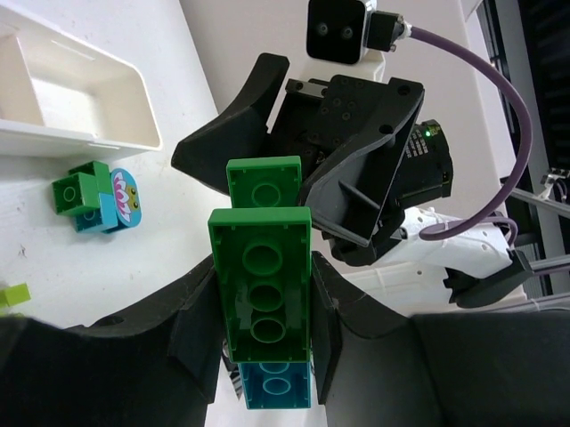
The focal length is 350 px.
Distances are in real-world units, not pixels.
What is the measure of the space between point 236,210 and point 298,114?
15.1cm

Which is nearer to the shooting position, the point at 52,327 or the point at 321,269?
the point at 52,327

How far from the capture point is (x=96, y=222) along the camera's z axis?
31.8 centimetres

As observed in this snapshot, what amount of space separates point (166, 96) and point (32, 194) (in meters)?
0.326

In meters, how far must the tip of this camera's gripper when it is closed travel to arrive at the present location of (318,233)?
0.700

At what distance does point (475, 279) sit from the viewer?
0.455m

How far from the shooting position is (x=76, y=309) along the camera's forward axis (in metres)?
0.299

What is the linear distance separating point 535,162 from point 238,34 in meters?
3.822

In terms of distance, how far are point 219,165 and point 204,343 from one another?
11.9 centimetres

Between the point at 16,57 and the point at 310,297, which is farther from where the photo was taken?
the point at 16,57

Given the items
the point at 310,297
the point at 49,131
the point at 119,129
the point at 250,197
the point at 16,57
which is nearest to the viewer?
the point at 310,297

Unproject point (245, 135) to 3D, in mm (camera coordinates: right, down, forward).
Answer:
(-25, -50, 211)

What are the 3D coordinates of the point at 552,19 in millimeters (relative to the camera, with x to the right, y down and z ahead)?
(2323, -1743, 3022)

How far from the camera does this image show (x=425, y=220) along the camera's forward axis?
381 mm

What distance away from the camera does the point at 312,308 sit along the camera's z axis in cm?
11.8

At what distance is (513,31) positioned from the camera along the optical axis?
3341 millimetres

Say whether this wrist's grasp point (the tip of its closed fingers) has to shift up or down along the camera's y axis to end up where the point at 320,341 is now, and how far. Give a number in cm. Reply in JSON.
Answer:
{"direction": "down", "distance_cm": 1.8}

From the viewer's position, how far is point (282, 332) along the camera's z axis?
0.128 metres

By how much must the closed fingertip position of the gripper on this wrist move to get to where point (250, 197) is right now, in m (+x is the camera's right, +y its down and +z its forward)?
(-0.010, -0.026, 0.003)

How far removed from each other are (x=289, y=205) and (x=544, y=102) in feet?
14.015

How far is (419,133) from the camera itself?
0.273 meters

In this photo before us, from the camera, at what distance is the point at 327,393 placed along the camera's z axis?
0.283 ft

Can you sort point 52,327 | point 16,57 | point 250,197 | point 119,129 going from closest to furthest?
point 52,327 → point 250,197 → point 16,57 → point 119,129

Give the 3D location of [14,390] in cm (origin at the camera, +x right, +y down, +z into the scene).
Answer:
(-2.6, 1.7, 3.4)

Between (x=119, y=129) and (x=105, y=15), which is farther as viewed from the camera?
(x=105, y=15)

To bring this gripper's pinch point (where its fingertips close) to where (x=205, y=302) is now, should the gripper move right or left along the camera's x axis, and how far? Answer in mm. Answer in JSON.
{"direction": "left", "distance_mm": 17}

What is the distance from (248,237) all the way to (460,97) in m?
0.767
